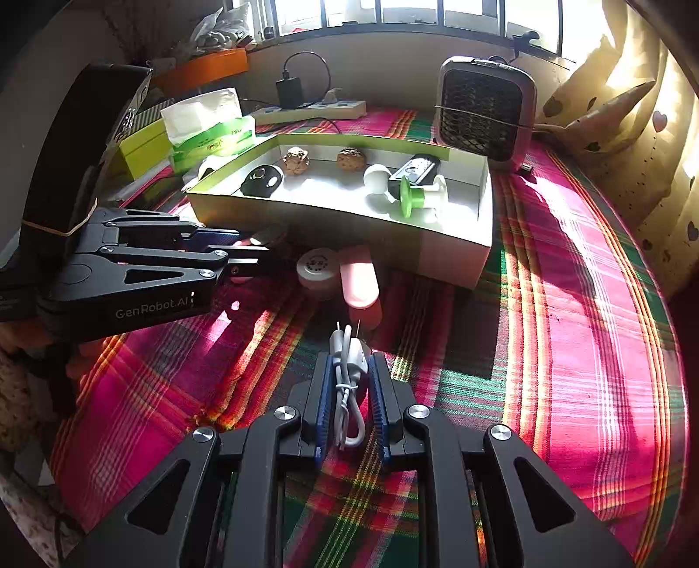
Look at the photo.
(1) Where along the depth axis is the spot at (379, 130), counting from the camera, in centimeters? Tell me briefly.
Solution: Relative to the camera, the spot at (379, 130) sits at a depth of 36.2 centimeters.
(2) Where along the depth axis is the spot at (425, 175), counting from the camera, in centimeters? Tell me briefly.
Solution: Relative to the camera, the spot at (425, 175) sits at a depth of 20.5 centimeters.
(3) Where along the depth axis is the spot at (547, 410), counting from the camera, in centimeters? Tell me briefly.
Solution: Relative to the camera, the spot at (547, 410) sits at a depth of 10.0 centimeters.
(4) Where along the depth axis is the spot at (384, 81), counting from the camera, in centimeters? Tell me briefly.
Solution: Relative to the camera, the spot at (384, 81) sits at a depth of 47.1 centimeters.
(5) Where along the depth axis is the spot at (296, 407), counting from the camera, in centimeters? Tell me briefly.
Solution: Relative to the camera, the spot at (296, 407) sits at a depth of 8.3 centimeters.
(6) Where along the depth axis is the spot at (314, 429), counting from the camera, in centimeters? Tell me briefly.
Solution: Relative to the camera, the spot at (314, 429) sits at a depth of 7.4 centimeters.
